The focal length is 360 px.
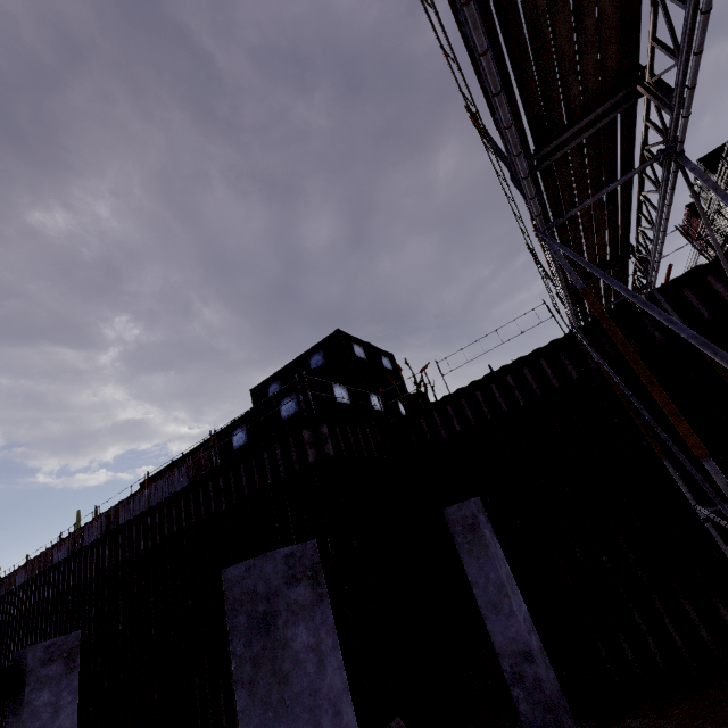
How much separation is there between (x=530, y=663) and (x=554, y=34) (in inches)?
327

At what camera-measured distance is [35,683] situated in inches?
195

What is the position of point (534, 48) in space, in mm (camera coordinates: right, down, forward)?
(1538, -2854, 3291)

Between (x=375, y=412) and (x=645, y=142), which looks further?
(x=375, y=412)

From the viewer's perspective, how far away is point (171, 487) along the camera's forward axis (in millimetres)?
16375

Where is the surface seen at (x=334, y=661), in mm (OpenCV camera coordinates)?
(-238, 2442, 2988)

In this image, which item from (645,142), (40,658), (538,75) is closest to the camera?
(538,75)

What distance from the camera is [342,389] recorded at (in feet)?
45.7

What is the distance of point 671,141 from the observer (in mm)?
3986

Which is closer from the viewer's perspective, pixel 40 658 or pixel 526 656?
pixel 40 658

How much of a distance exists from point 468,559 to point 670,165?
6681 millimetres

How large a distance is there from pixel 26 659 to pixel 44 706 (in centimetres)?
67

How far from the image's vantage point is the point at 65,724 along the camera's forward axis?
16.4ft

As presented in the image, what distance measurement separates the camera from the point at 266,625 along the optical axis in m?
2.82

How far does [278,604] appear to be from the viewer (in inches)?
112

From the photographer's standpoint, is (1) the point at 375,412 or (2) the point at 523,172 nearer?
(2) the point at 523,172

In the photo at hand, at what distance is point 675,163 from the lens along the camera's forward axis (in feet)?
13.6

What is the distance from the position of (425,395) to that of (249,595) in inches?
458

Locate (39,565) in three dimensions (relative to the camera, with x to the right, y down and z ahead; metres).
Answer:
(-20.24, 12.58, 22.69)

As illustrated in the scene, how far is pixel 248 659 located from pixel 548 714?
18.5ft

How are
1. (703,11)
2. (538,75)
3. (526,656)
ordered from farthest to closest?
(526,656) > (538,75) > (703,11)

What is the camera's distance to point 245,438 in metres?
14.3

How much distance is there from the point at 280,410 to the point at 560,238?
10.5 m
